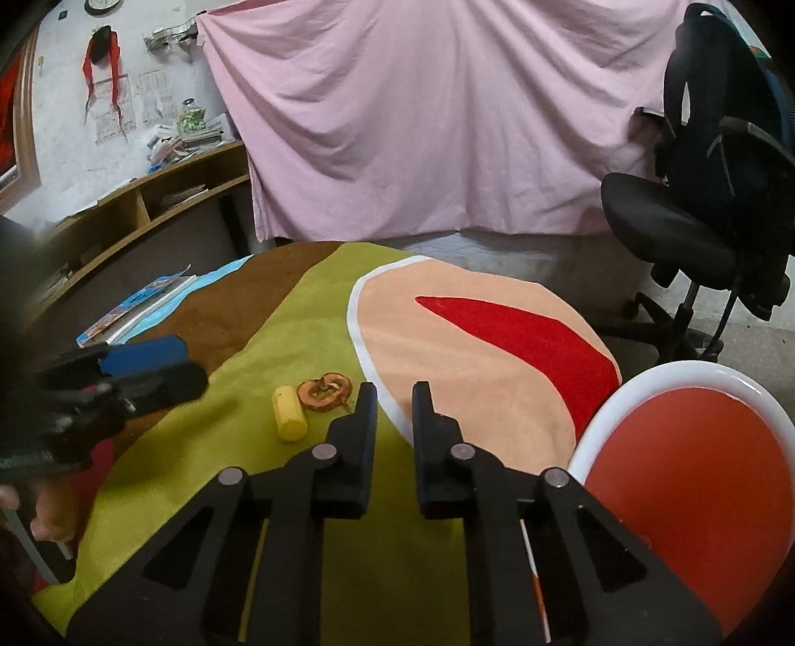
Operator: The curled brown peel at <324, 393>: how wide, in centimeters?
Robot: About 2.8cm
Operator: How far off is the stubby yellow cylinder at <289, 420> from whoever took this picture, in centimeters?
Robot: About 12.8cm
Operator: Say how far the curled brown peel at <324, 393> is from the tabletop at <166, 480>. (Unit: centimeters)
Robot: About 10.3cm
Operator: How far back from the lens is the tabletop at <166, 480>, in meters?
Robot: About 0.108m
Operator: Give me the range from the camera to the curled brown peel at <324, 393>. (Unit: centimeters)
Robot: About 15.1cm
